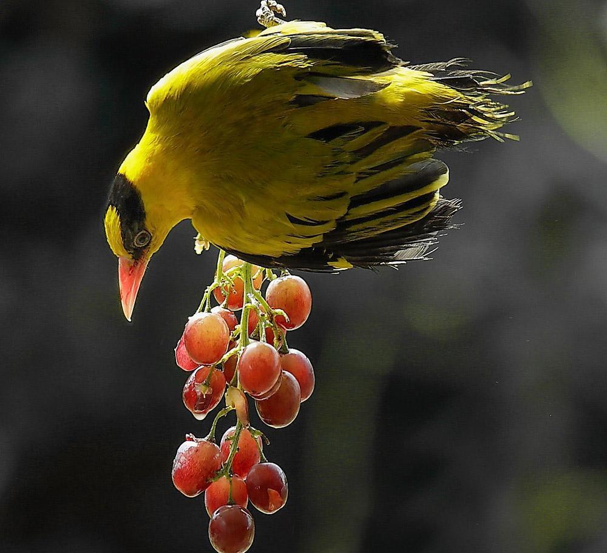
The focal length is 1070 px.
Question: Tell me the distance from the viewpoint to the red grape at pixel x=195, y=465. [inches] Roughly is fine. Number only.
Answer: 19

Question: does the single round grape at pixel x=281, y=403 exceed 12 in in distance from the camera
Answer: yep

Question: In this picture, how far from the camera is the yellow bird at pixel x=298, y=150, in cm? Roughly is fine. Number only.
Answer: 46

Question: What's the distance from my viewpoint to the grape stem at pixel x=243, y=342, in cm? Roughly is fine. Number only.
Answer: 47

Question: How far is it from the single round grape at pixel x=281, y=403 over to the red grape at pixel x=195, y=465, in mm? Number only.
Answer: 46

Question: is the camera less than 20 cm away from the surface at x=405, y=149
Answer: nope

